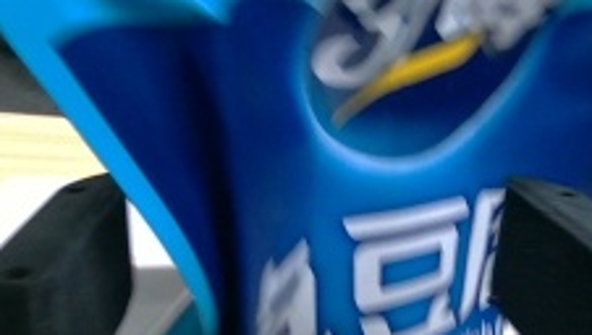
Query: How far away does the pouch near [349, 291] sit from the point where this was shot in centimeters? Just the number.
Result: 10.4
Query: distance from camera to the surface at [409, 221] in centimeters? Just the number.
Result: 10.7
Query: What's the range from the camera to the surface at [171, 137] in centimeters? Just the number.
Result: 7.9
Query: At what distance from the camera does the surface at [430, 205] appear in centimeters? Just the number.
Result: 10.9
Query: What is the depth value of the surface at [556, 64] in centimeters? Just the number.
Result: 11.3
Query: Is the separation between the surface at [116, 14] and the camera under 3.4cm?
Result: No.
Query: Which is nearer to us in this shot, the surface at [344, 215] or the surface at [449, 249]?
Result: surface at [344, 215]
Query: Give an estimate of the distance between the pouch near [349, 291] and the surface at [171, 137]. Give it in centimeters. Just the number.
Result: 4.6
